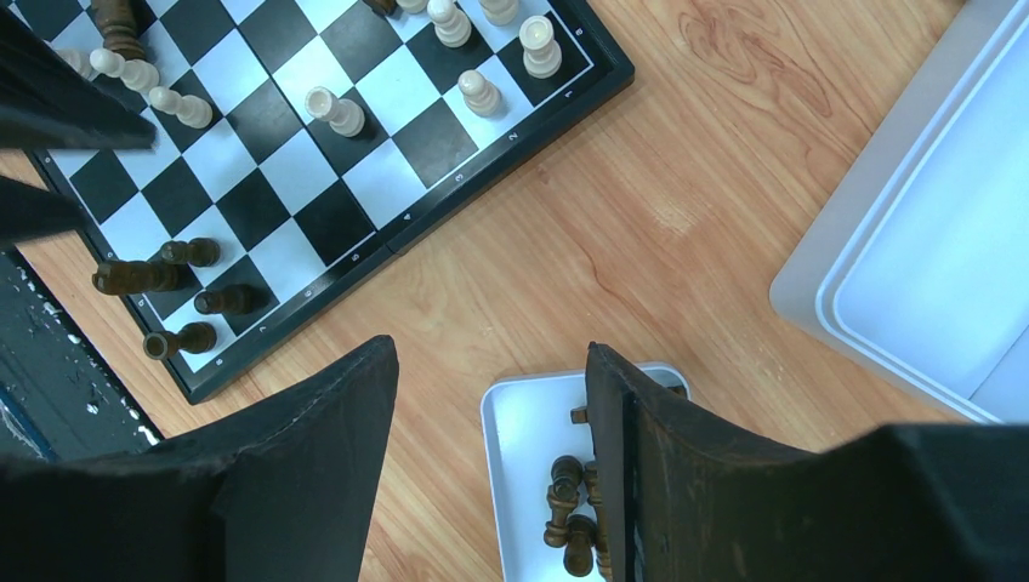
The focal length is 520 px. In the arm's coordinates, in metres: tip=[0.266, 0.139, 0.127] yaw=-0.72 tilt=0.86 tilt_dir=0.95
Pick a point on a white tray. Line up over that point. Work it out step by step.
White tray: pixel (530, 433)
Going straight down, the gripper lands at: (527, 317)
Gap right in the picture ≈ 0.001 m
Gap up in the picture ≈ -0.059 m
Picture right, in the arm's axes = (cos(yaw), sin(yaw)) = (cos(-0.72), sin(-0.72)) = (0.752, -0.659)
Picture up, in the arm's axes = (-sin(yaw), cos(yaw)) = (0.659, 0.752)
Move = gap right * picture right + gap up * picture up = 0.001 * (0.752, -0.659) + (-0.059) * (0.659, 0.752) = (-0.038, -0.045) m
Goal = tip + move = (0.266, 0.139) + (-0.038, -0.045) = (0.228, 0.094) m
Length of the move = sqrt((-0.038)^2 + (-0.045)^2) = 0.059 m
Lined up before the move (within 0.02 m)? 0.059 >= 0.02, so no
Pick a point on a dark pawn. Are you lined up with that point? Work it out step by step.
Dark pawn: pixel (194, 340)
Going straight down, the gripper lands at: (527, 317)
Gap right in the picture ≈ -0.167 m
Gap up in the picture ≈ -0.010 m
Picture right, in the arm's axes = (cos(yaw), sin(yaw)) = (cos(-0.72), sin(-0.72)) = (0.752, -0.659)
Picture up, in the arm's axes = (-sin(yaw), cos(yaw)) = (0.659, 0.752)
Move = gap right * picture right + gap up * picture up = -0.167 * (0.752, -0.659) + (-0.010) * (0.659, 0.752) = (-0.132, 0.103) m
Goal = tip + move = (0.266, 0.139) + (-0.132, 0.103) = (0.134, 0.242) m
Length of the move = sqrt((-0.132)^2 + 0.103^2) = 0.167 m
Lined up (within 0.02 m)? 0.167 >= 0.02, so no
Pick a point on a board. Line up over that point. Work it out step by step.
Board: pixel (312, 200)
Going straight down, the gripper lands at: (527, 317)
Gap right in the picture ≈ -0.106 m
Gap up in the picture ≈ 0.060 m
Picture right, in the arm's axes = (cos(yaw), sin(yaw)) = (cos(-0.72), sin(-0.72)) = (0.752, -0.659)
Picture up, in the arm's axes = (-sin(yaw), cos(yaw)) = (0.659, 0.752)
Move = gap right * picture right + gap up * picture up = -0.106 * (0.752, -0.659) + 0.060 * (0.659, 0.752) = (-0.040, 0.115) m
Goal = tip + move = (0.266, 0.139) + (-0.040, 0.115) = (0.226, 0.254) m
Length of the move = sqrt((-0.040)^2 + 0.115^2) = 0.122 m
Lined up before the move (within 0.02 m)? 0.122 >= 0.02, so no
